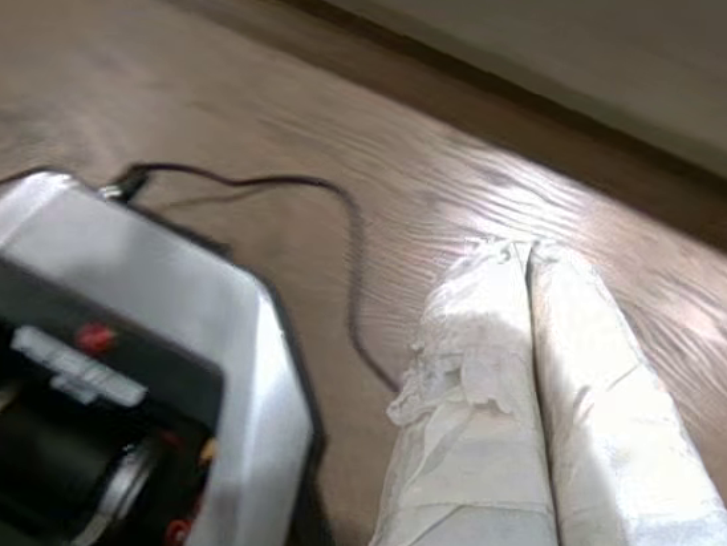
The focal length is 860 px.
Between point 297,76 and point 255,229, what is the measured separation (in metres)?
0.198

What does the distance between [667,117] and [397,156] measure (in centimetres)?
34.9

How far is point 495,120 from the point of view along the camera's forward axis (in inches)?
42.33

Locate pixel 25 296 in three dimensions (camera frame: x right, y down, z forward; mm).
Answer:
(-321, 24, 855)

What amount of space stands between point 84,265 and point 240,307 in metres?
0.157

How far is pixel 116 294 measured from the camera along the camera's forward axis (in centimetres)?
84.4

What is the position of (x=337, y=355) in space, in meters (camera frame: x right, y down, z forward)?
(-0.030, 0.103, 1.070)

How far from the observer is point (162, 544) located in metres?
0.843

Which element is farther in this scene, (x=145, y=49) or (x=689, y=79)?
(x=145, y=49)

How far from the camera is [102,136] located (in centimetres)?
110.9

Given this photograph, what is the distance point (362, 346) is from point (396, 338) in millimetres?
43

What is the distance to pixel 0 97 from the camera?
112.2 cm

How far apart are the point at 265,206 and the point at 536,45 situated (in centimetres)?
41.2

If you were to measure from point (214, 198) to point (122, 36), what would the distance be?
0.232 metres

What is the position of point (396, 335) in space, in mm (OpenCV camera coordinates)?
(42, 78, 1063)

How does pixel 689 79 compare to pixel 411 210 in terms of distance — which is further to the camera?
pixel 411 210

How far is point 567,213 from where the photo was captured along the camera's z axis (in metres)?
1.062

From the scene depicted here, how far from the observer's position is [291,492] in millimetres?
847

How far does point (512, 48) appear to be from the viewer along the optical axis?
2.847ft

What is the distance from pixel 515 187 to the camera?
1.068 metres

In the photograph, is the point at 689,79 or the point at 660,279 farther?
the point at 660,279
